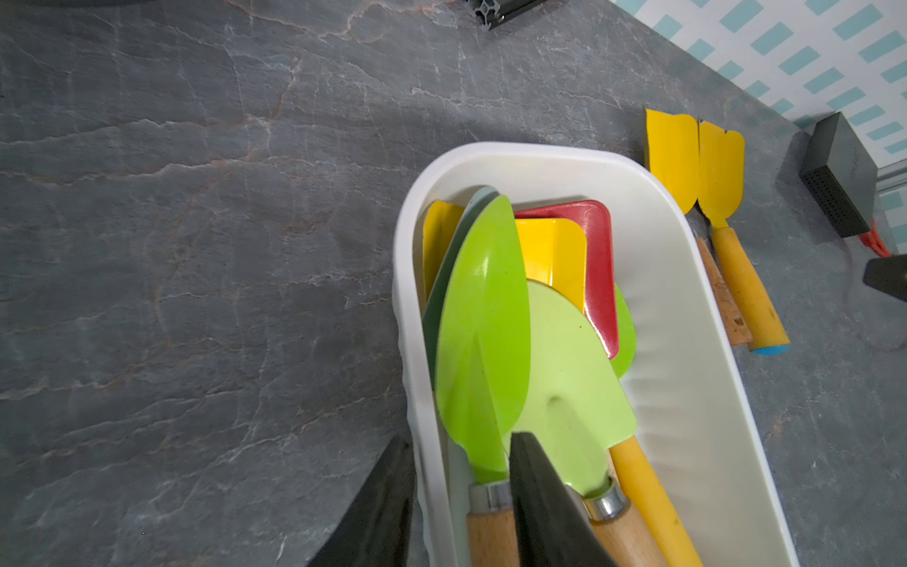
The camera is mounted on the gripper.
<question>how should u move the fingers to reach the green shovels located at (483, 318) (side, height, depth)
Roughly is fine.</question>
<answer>right: 1 cm / up: 1 cm / forward: 5 cm</answer>
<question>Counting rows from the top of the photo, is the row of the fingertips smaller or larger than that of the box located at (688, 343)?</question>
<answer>larger</answer>
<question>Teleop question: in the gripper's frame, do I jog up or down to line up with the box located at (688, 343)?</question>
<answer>down</answer>
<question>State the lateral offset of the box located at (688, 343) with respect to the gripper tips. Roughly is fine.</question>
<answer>right: 14 cm</answer>
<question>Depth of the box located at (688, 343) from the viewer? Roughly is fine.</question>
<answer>18 cm</answer>
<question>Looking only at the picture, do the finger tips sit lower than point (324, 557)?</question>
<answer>no</answer>
